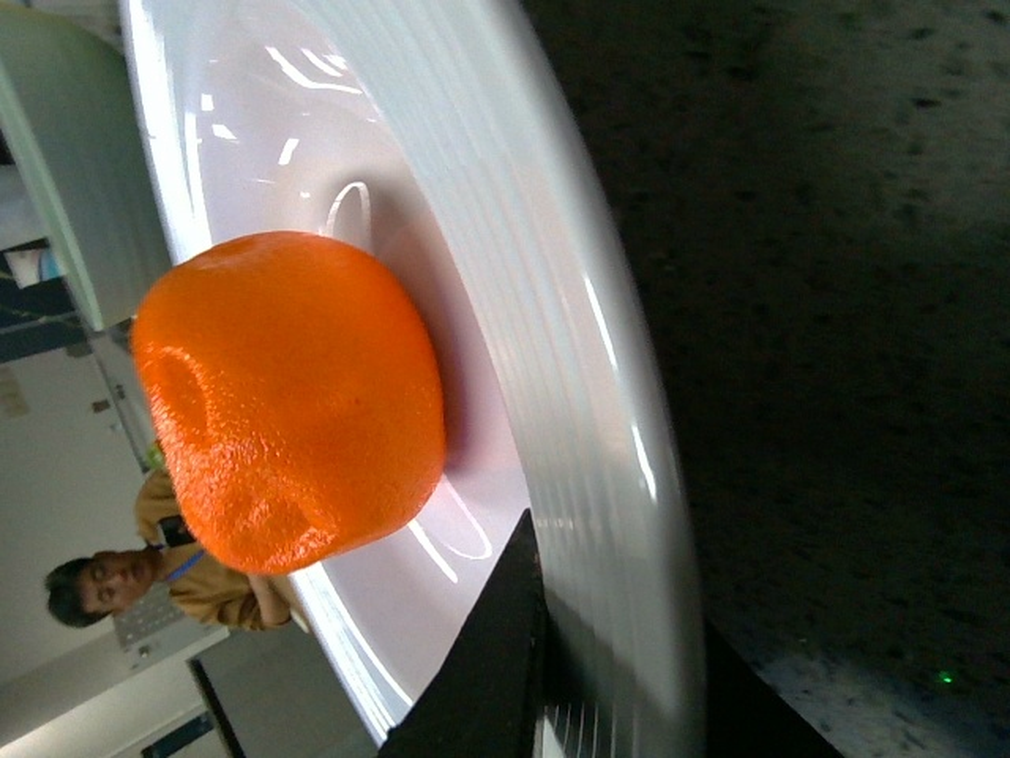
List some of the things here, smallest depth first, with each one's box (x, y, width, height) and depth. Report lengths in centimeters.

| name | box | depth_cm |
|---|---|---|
| white bowl | [122, 0, 582, 756] | 6.7 |
| orange fruit | [131, 232, 314, 341] | 11.3 |

